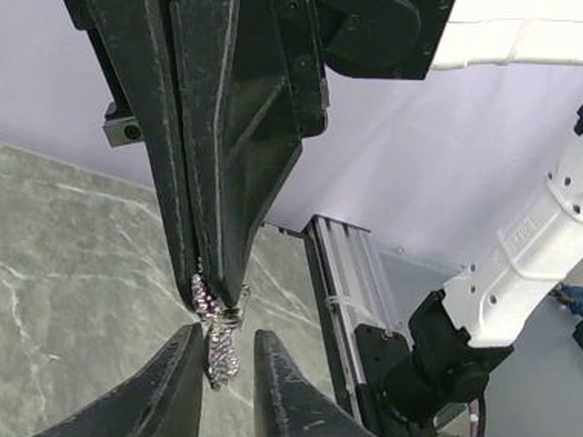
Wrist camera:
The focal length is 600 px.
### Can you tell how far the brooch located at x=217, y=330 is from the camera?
5.8 inches.

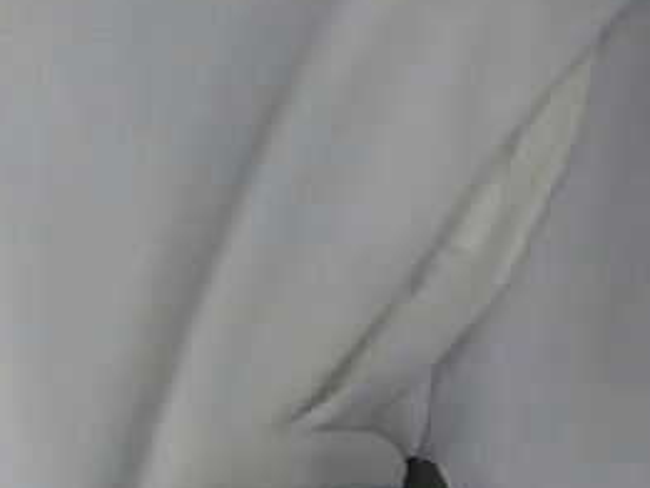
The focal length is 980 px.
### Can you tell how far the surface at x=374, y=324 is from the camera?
5.7 inches.

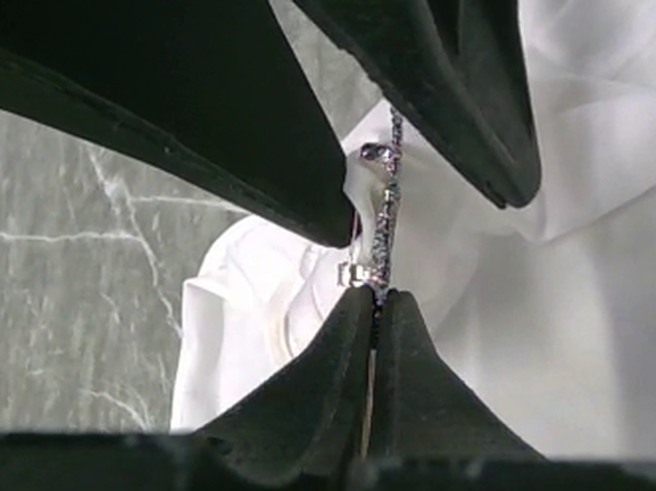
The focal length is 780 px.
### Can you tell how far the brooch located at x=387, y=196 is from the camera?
5.5 inches.

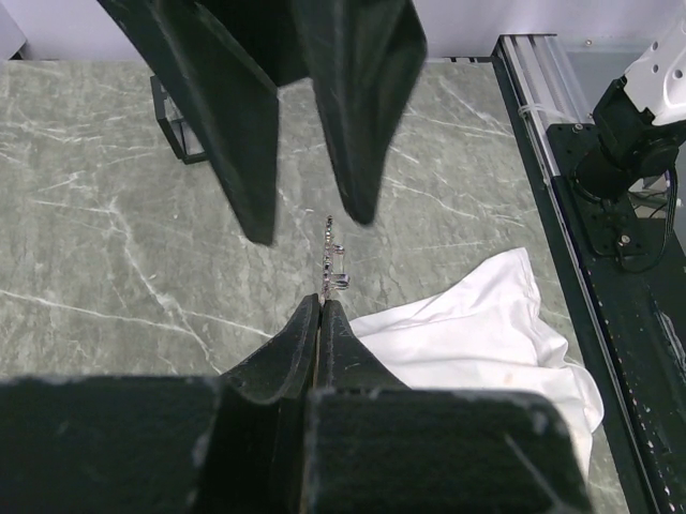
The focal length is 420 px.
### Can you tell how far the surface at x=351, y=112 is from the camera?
4.8 inches.

